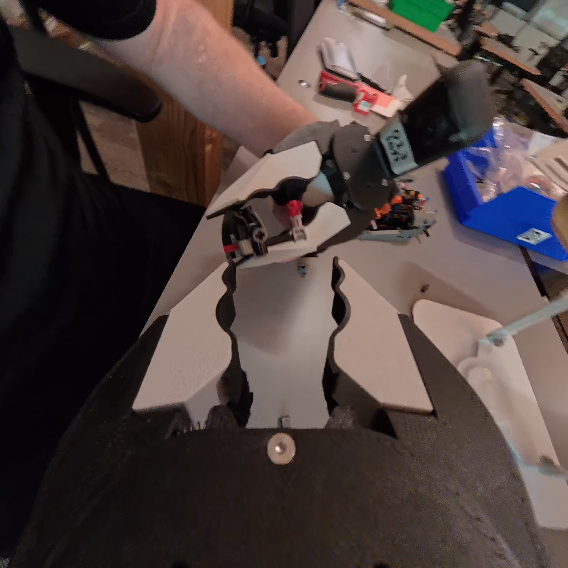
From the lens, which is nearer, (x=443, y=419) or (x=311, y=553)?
(x=311, y=553)

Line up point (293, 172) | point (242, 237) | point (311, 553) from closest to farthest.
point (311, 553) → point (242, 237) → point (293, 172)

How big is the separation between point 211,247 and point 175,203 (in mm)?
170

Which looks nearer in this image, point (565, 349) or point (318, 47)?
point (565, 349)

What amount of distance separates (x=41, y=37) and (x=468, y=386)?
623mm

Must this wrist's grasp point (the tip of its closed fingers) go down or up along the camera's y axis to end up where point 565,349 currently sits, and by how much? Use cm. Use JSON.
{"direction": "down", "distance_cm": 11.8}

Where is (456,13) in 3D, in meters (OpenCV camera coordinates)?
(2.611, -4.102, 3.617)

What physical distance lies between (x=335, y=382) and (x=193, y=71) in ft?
1.14

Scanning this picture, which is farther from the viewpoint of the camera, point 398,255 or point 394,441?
point 398,255

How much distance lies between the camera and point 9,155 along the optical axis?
14.9cm

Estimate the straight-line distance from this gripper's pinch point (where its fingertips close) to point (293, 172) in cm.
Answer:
7.4

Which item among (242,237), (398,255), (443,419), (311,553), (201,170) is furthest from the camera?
(201,170)

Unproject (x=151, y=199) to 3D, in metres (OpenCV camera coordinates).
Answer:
(-0.211, -0.135, 0.379)

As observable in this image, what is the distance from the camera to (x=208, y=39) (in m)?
0.26

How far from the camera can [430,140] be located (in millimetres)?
161

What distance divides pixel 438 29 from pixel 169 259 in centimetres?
198.9

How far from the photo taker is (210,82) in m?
0.27

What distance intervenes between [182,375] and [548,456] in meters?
0.38

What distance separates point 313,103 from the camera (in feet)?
1.80

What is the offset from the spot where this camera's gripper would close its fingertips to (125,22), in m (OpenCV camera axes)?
(-0.151, -0.233, 0.073)

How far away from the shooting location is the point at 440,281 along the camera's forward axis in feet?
1.21

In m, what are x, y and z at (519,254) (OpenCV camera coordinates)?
(0.466, -0.057, 0.470)

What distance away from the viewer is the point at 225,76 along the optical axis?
26.2cm

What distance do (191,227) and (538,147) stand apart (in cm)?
66.5

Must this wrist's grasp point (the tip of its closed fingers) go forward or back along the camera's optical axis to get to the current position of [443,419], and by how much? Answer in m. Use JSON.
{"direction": "back", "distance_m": 0.094}

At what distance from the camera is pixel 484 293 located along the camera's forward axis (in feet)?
1.26

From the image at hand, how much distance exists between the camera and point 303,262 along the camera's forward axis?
0.32 metres
